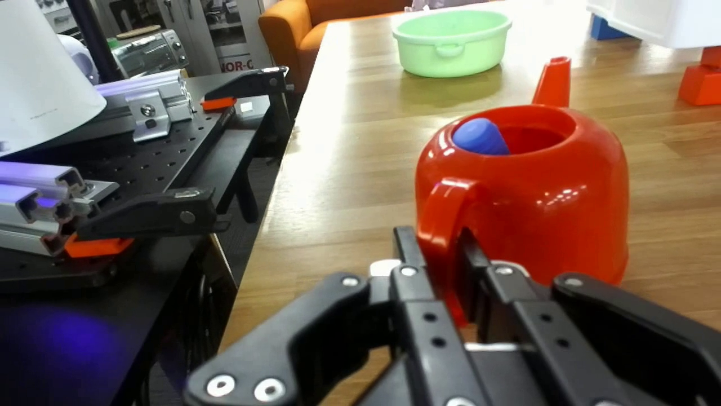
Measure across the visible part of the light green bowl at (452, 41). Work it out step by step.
True size: about 13.4 cm
Edge pixels: (398, 46), (505, 40)
Apparent size = sqrt((505 - 398)^2 + (46 - 40)^2) = 107 px
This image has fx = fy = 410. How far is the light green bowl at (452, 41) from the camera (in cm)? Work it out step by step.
Depth = focal length * true size / apparent size = 410 * 13.4 / 107 = 51.3 cm
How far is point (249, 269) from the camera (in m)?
0.272
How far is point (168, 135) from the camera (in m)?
0.422
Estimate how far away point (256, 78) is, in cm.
47.1
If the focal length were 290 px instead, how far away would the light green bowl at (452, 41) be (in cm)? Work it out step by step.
Depth = focal length * true size / apparent size = 290 * 13.4 / 107 = 36.3 cm
